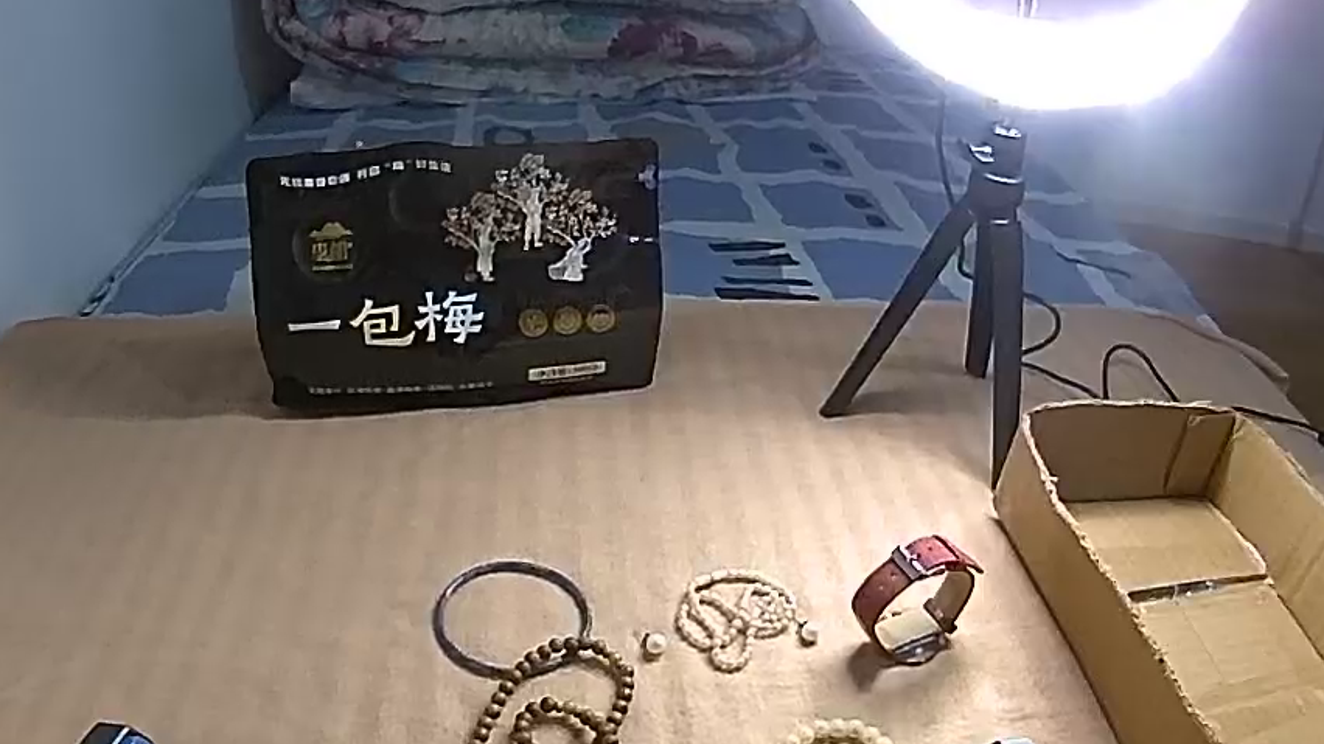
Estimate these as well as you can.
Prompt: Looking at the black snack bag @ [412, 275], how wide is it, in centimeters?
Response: Somewhere near 14.9 centimeters.

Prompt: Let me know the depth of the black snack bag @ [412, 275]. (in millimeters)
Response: It's about 534 millimeters away.

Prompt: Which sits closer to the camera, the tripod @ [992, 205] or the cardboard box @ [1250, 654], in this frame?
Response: The cardboard box is nearer the lens.

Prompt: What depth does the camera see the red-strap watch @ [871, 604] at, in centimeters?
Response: Its depth is about 39.0 centimeters.

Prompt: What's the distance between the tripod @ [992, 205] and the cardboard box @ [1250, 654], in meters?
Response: Approximately 0.276 meters.

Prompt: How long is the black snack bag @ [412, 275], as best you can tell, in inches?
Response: Around 9.3 inches long.

